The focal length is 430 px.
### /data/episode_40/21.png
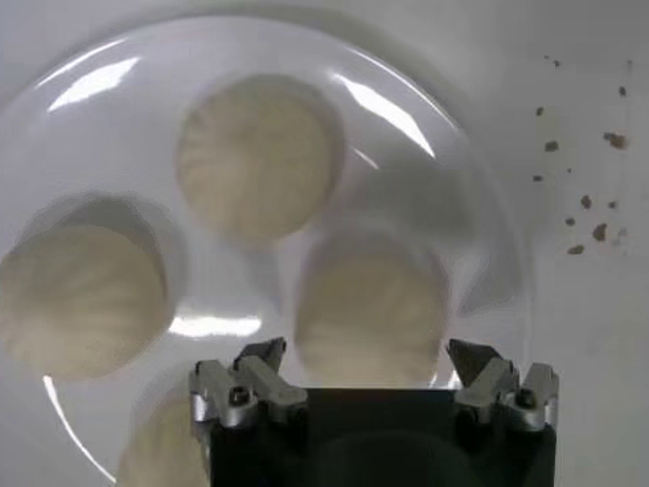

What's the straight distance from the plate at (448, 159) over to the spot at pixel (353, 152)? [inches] 2.1 inches
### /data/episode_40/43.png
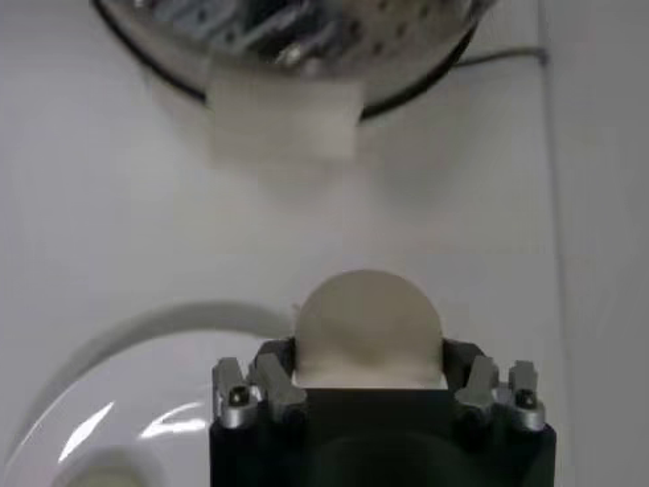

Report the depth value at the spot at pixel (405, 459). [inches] 4.9 inches
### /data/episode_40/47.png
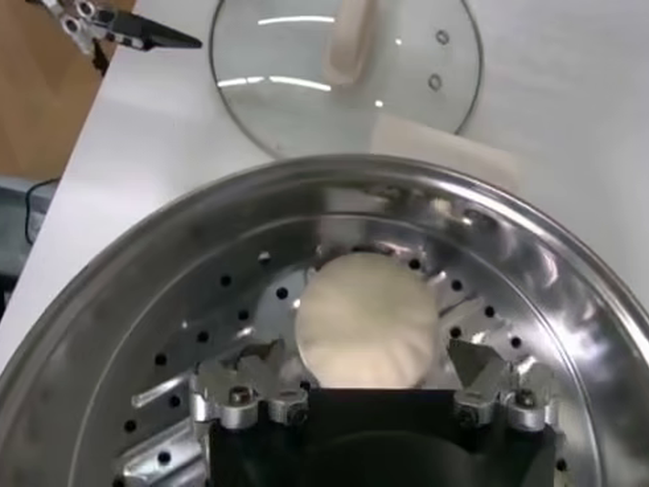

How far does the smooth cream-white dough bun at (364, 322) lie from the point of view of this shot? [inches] 8.5 inches
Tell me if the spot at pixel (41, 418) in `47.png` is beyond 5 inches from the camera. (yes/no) yes
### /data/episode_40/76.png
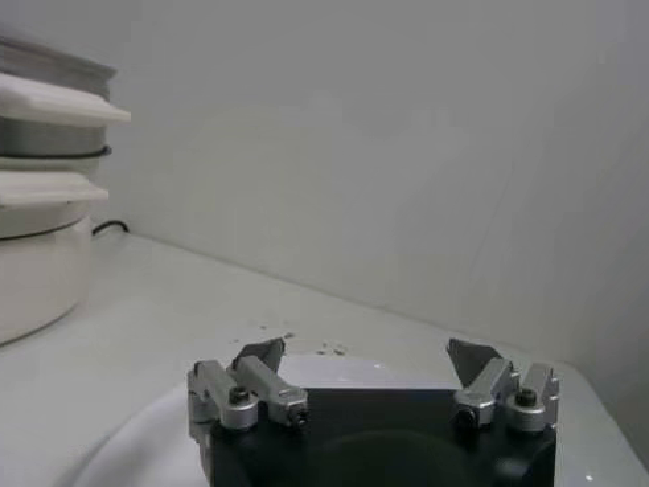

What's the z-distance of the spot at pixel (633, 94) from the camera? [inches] 17.8 inches
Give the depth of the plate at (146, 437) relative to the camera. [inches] 10.1 inches
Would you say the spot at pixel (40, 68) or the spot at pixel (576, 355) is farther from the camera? the spot at pixel (576, 355)
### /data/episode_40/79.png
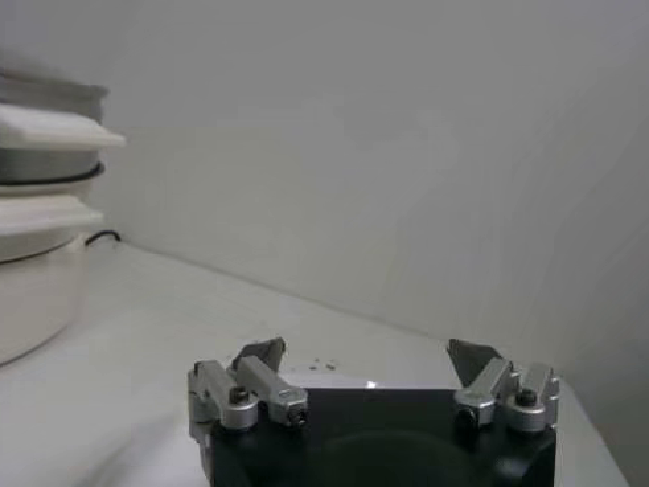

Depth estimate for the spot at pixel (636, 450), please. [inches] 20.9 inches
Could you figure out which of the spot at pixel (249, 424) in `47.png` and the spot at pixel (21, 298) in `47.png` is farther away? the spot at pixel (21, 298) in `47.png`
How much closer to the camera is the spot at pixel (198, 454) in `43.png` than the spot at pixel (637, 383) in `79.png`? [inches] 4.3 inches
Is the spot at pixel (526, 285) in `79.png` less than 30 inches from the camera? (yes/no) yes
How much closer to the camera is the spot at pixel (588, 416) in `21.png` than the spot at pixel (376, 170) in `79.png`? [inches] 11.3 inches
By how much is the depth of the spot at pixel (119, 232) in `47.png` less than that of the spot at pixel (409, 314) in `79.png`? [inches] 6.7 inches
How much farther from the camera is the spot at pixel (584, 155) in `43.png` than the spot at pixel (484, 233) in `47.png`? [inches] 7.6 inches
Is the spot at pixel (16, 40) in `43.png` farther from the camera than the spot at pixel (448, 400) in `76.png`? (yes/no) yes
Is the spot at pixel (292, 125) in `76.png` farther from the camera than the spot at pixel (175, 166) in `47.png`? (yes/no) yes
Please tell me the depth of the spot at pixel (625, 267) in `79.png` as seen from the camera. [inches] 19.4 inches
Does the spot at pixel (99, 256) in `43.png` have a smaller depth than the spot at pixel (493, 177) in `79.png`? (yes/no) yes
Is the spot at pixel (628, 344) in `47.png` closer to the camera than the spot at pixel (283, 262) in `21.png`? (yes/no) yes
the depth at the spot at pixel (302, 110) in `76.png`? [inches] 22.3 inches
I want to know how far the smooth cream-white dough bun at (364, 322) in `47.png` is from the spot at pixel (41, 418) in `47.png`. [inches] 5.8 inches
